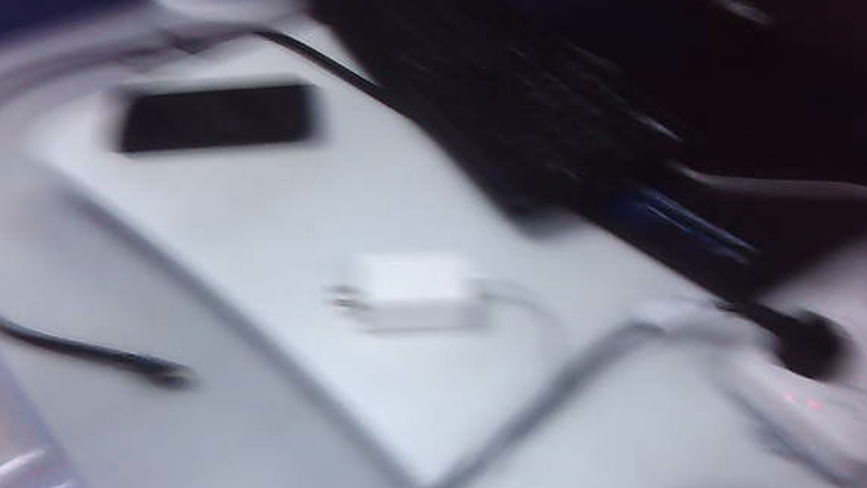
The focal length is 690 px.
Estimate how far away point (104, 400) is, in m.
0.453
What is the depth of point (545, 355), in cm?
42.9
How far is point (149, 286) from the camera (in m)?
0.516
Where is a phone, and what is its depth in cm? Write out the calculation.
Position in the image: (211, 118)
Opposite edges: (121, 123), (313, 111)
Apparent size = sqrt((313 - 121)^2 + (123 - 111)^2) = 192 px
Real size ≈ 15.5 cm
Depth = focal length * real size / apparent size = 690 * 15.5 / 192 = 55.7 cm
